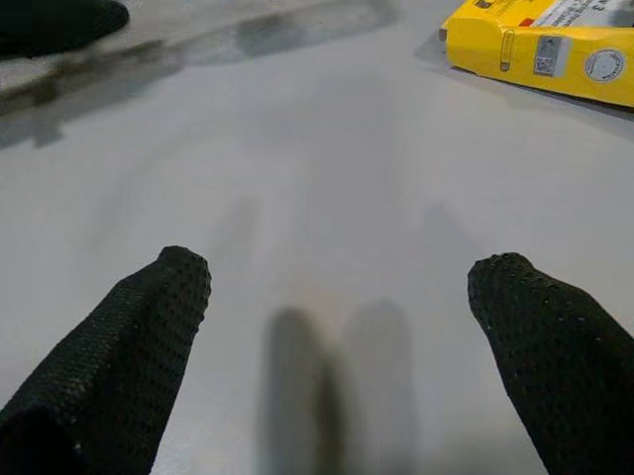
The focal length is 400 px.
How long would a straight line from the surface at (158, 275) to the surface at (536, 87) be?
=> 20.2 cm
Which of the surface at (153, 67) and the surface at (272, 446) is at the greater distance from the camera?
=> the surface at (153, 67)
Tell me whether the surface at (83, 60) is closer to the camera than the surface at (514, 80). (yes/no)
=> no
Say whether the surface at (536, 87) sits closer to the lens than the surface at (583, 409) does. (yes/no)
=> no
